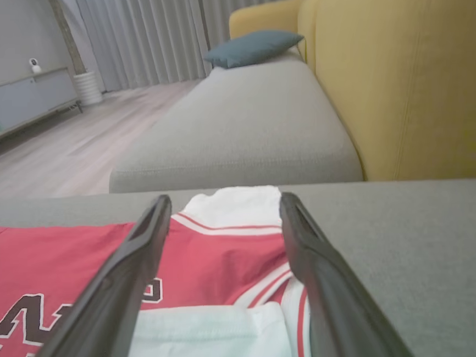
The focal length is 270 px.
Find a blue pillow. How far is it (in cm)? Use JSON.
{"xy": [258, 45], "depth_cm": 151.0}
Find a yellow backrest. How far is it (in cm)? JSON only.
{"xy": [442, 47], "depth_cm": 33.7}
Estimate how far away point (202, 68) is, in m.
3.615
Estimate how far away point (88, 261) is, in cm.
28.3
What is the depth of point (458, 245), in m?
0.230
